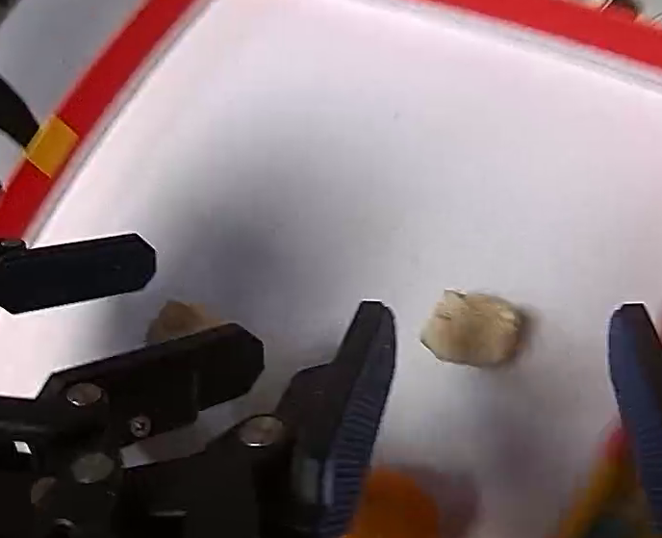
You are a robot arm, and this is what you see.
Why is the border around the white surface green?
The border around the white surface is red, not green.

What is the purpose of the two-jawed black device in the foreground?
Grasping and holding objects

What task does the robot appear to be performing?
The robot appears to be positioning its gripper to pick up a small, rough chunk.

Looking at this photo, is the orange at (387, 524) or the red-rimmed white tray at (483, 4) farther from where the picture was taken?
red-rimmed white tray

